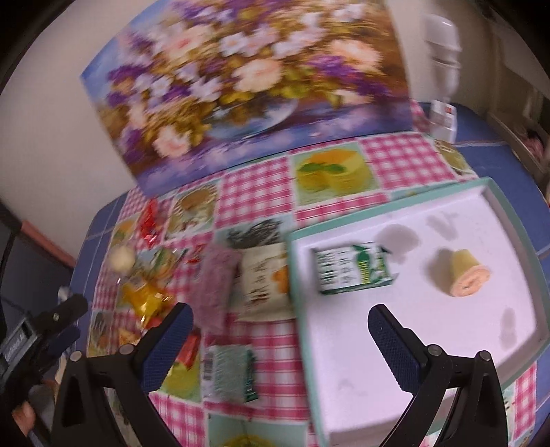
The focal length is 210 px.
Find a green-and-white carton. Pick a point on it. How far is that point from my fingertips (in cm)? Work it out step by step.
Where the fingertips would meet: pixel (280, 300), depth ≈ 12.9 cm
Green-and-white carton: pixel (352, 268), depth ≈ 18.3 cm
Forward = object depth − fingertip depth = 18.3 − 12.9 = 5.4 cm
Right of the fingertips ≈ 6.6 cm
Down from the fingertips ≈ -1.2 cm
Straight-line distance = √(forward² + right² + down²) = √(5.4² + 6.6² + (-1.2)²) = 8.6 cm
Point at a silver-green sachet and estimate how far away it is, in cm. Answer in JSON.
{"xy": [229, 373], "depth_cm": 16.9}
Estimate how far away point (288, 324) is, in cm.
20.4
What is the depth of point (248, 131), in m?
0.319
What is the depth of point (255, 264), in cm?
23.4
